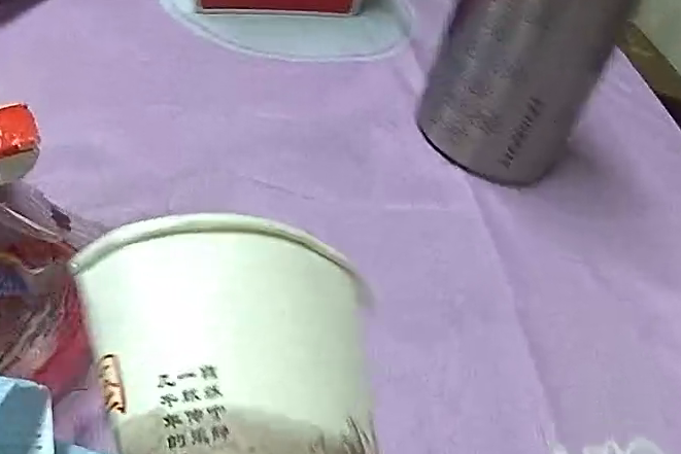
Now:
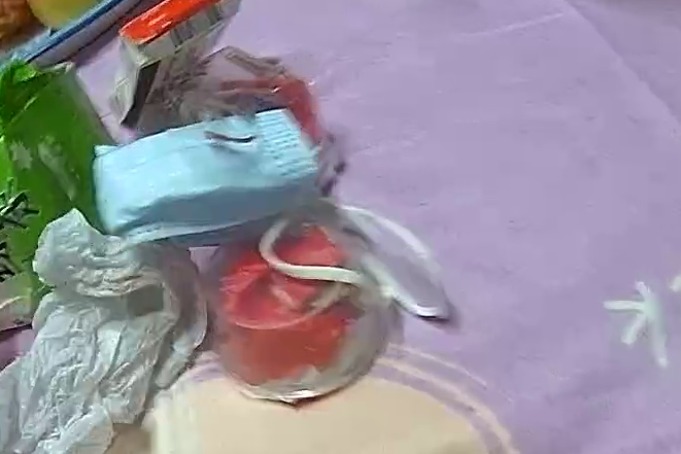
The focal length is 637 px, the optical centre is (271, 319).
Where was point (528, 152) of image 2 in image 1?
hidden
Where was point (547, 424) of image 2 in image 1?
out of view
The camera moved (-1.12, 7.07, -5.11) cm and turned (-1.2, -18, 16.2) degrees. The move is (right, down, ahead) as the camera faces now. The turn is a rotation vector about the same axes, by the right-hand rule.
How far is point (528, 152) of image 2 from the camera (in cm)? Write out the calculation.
Same point in image 1: hidden, so can't triangulate
Depth by eye ≈ 22.2 cm
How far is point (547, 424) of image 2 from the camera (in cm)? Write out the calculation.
Same point in image 1: out of view, so can't triangulate
Depth by eye ≈ 16.4 cm
